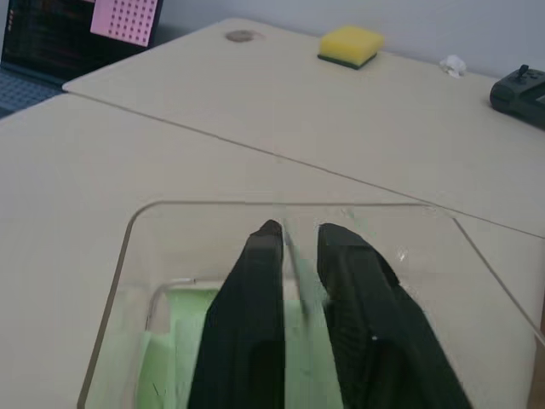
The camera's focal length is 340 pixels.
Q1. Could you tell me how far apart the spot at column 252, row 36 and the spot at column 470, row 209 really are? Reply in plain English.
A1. As the crow flies, the spot at column 252, row 36 to the spot at column 470, row 209 is 17.9 inches.

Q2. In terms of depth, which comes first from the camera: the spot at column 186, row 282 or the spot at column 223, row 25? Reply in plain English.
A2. Checking the spot at column 186, row 282 against the spot at column 223, row 25, the one with less depth is the spot at column 186, row 282.

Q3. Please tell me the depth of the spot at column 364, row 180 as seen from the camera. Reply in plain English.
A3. The image puts the spot at column 364, row 180 at a depth of 10.6 inches.

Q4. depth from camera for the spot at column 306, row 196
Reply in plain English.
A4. In camera coordinates, the spot at column 306, row 196 has a depth of 9.6 inches.

